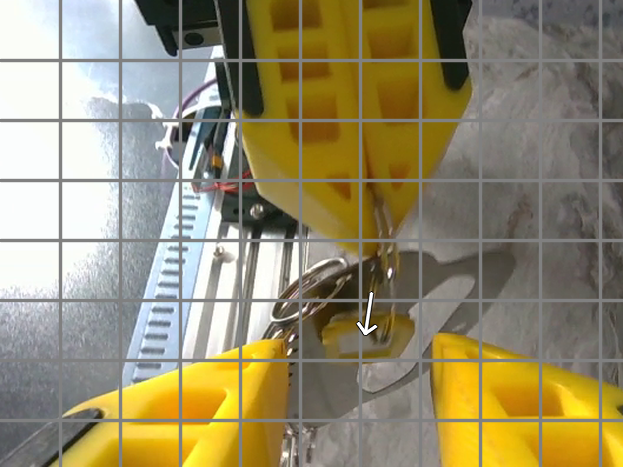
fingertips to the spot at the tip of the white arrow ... 1.6cm.
